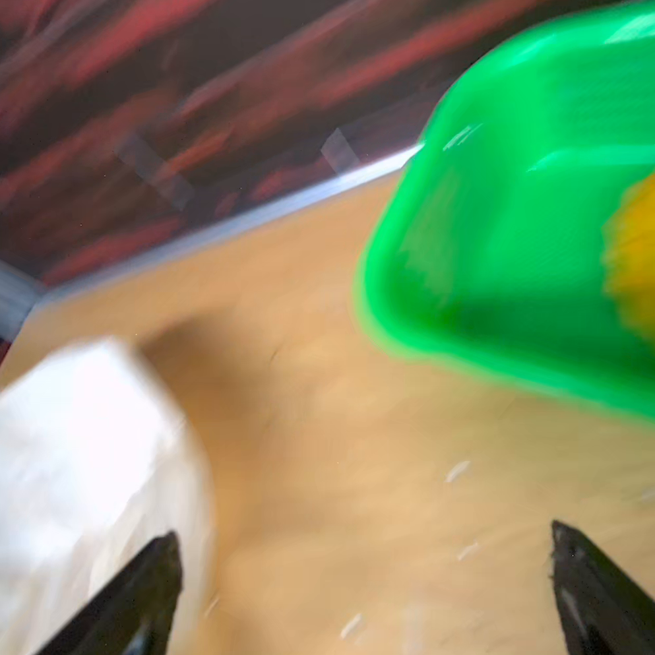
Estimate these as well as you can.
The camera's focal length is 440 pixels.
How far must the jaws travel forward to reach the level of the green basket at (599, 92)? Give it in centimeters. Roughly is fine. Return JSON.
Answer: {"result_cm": 30}
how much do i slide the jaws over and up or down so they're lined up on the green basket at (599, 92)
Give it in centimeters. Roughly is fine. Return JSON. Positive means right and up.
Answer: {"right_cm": 18, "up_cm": 7}
